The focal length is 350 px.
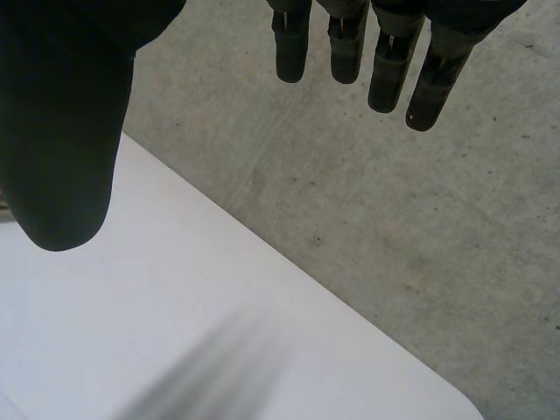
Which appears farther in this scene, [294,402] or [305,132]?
[305,132]

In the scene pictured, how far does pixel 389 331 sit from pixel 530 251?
29.4cm

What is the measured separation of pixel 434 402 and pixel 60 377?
0.566m

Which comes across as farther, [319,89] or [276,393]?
[319,89]

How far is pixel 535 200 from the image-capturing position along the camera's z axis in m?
0.586

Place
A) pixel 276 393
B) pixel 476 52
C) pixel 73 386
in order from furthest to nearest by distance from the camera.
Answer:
pixel 476 52 > pixel 276 393 > pixel 73 386

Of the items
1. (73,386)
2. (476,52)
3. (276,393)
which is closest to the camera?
(73,386)

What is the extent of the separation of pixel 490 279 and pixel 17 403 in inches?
27.30

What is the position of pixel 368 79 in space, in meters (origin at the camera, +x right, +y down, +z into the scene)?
(0.174, -0.243, 0.651)

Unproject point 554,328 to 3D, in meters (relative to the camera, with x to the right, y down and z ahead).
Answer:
(0.488, 0.214, 0.601)

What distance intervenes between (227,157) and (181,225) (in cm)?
21.0

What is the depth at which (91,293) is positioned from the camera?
39.6 centimetres

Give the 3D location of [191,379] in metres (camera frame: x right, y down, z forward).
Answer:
(-0.091, 0.182, 0.362)

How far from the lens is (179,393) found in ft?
1.123

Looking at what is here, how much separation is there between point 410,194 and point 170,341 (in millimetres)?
492

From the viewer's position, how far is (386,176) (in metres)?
0.664

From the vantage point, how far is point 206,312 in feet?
1.508

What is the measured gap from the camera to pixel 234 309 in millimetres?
497

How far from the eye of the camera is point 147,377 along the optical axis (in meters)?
0.339

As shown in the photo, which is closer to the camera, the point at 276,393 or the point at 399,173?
the point at 276,393

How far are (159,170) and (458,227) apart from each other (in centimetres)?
63.9

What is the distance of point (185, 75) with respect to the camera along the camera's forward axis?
0.785 m

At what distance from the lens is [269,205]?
2.479ft
